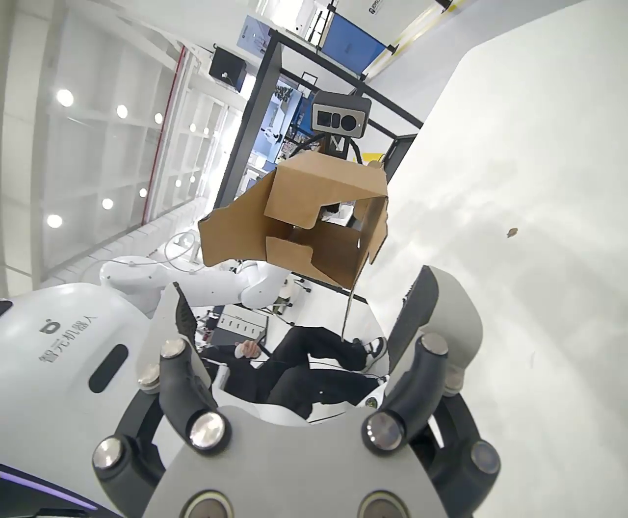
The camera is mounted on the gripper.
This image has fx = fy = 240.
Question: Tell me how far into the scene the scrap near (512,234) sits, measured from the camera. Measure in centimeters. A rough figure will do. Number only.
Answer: 28

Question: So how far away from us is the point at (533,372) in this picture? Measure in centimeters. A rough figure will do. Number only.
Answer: 21

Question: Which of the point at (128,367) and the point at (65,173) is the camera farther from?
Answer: point at (65,173)

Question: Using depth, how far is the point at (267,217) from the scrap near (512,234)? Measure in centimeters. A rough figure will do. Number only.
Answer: 31

